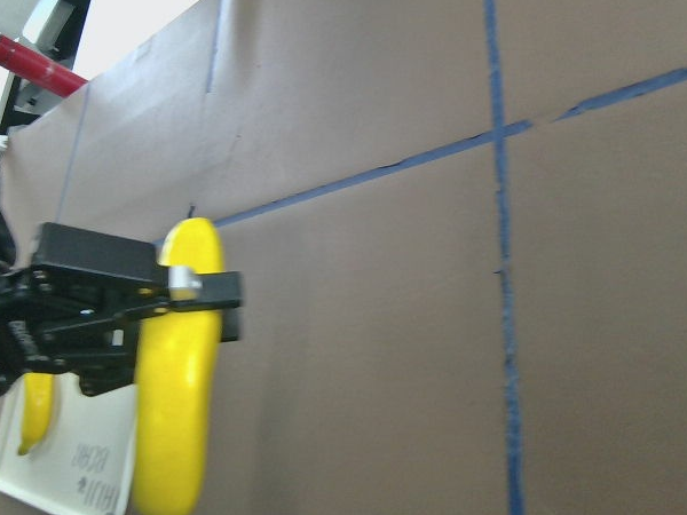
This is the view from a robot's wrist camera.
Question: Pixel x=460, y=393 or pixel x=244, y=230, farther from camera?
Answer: pixel x=244, y=230

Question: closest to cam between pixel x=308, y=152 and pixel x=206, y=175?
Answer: pixel x=308, y=152

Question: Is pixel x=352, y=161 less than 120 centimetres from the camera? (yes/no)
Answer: yes

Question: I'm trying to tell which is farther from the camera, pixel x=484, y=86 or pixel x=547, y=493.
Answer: pixel x=484, y=86

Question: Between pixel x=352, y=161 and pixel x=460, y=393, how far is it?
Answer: about 24.0 centimetres

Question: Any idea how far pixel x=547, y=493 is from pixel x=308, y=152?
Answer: about 37.5 centimetres

